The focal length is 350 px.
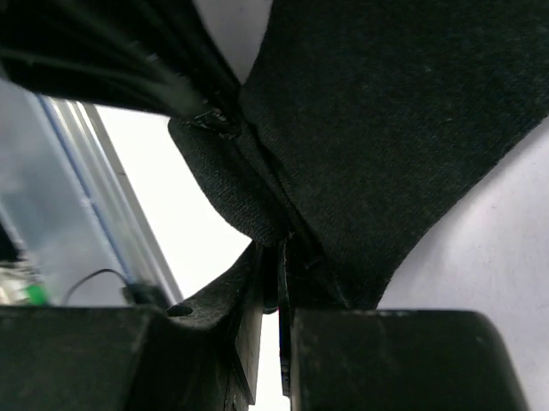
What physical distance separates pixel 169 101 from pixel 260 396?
0.741 ft

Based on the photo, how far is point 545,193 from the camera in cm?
9.3

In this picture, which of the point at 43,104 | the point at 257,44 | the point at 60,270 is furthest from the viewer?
the point at 60,270

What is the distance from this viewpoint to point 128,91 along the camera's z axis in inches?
4.95

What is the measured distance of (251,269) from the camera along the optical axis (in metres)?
0.112

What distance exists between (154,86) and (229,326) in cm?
8.4

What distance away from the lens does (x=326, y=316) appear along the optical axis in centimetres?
3.6

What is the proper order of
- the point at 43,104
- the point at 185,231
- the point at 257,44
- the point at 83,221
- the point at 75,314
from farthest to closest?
the point at 83,221 → the point at 43,104 → the point at 185,231 → the point at 257,44 → the point at 75,314

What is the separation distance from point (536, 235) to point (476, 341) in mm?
88

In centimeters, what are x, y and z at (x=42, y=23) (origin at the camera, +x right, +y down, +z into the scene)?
(-6.5, -5.1, 9.9)

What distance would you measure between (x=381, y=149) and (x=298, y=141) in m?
0.032

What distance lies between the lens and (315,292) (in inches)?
3.51

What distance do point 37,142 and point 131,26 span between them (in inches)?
12.77

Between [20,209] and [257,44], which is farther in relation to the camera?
[20,209]

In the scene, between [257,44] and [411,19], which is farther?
[257,44]

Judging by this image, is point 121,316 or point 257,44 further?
point 257,44

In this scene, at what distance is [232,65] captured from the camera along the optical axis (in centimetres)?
14.8

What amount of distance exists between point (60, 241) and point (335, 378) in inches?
19.65

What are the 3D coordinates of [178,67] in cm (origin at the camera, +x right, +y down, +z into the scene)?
(-2.9, -4.2, 10.7)

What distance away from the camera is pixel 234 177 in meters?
0.141

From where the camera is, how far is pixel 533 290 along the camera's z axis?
105mm

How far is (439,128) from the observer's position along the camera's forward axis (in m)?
0.099

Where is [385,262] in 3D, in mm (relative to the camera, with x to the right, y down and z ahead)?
(40, 20, 123)
